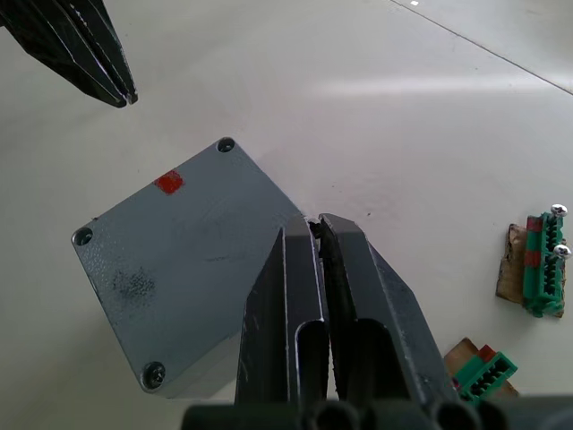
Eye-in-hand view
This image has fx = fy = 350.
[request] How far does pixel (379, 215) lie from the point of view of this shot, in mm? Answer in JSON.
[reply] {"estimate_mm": 183}
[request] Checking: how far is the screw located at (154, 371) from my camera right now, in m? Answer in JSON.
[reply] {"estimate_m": 0.105}
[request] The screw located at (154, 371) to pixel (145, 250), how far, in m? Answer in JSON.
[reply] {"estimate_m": 0.042}
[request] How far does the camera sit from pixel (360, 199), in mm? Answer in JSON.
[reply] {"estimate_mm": 190}
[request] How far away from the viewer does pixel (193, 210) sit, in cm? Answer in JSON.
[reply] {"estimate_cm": 13.4}
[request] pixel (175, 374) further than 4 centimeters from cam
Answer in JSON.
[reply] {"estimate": true}
